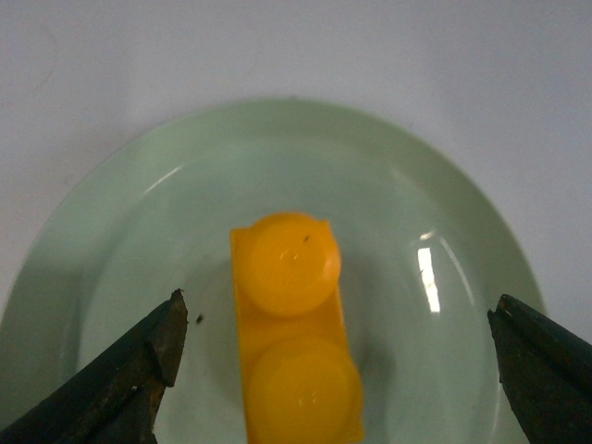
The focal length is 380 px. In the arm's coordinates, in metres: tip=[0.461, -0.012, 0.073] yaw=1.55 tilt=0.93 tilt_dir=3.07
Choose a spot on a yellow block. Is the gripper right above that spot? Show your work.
Yellow block: pixel (293, 326)
Spot straight below the gripper: (338, 317)
Gap right in the image ≈ -0.012 m
Gap up in the image ≈ -0.003 m
Image right, in the arm's axes = (cos(yaw), sin(yaw)) = (cos(1.55), sin(1.55)) = (0.021, 1.000)
Image up, in the arm's axes = (-sin(yaw), cos(yaw)) = (-1.000, 0.021)
Move = gap right * image right + gap up * image up = -0.012 * (0.021, 1.000) + (-0.003) * (-1.000, 0.021) = (0.003, -0.012) m
New position = tip + move = (0.461, -0.012) + (0.003, -0.012) = (0.464, -0.024) m
Length of the move = sqrt(0.003^2 + (-0.012)^2) = 0.012 m
Lined up (within 0.02 m)? 0.012 < 0.02, so yes
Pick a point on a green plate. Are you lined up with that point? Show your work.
Green plate: pixel (138, 194)
Spot straight below the gripper: (338, 317)
Gap right in the image ≈ -0.069 m
Gap up in the image ≈ 0.052 m
Image right, in the arm's axes = (cos(yaw), sin(yaw)) = (cos(1.55), sin(1.55)) = (0.021, 1.000)
Image up, in the arm's axes = (-sin(yaw), cos(yaw)) = (-1.000, 0.021)
Move = gap right * image right + gap up * image up = -0.069 * (0.021, 1.000) + 0.052 * (-1.000, 0.021) = (-0.053, -0.068) m
New position = tip + move = (0.461, -0.012) + (-0.053, -0.068) = (0.408, -0.080) m
Length of the move = sqrt((-0.053)^2 + (-0.068)^2) = 0.086 m
Lined up (within 0.02 m)? 0.086 >= 0.02, so no
